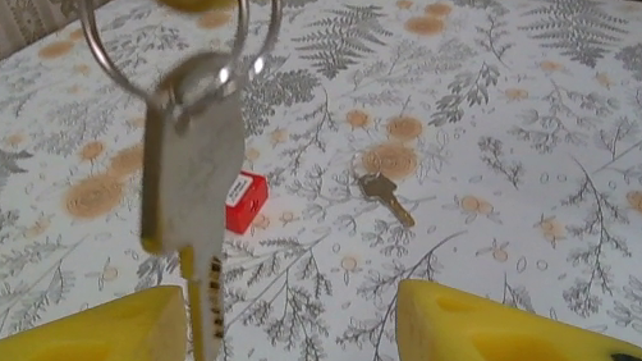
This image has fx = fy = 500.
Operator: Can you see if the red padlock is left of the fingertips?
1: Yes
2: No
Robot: 1
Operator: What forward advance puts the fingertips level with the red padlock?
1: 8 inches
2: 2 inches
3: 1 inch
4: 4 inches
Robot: 1
